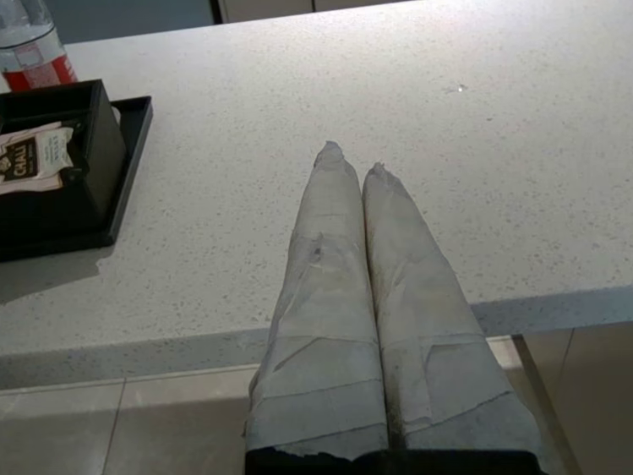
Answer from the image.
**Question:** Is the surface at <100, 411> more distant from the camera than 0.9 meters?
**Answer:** Yes

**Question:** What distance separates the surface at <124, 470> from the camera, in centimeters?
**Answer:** ~123.7 centimeters

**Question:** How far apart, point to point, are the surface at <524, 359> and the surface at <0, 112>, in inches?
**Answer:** ~48.1 inches

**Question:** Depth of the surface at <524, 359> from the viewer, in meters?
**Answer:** ~1.317 meters

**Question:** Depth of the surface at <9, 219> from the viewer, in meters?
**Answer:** ~0.419 meters

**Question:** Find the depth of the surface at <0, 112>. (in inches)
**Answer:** ~18.5 inches

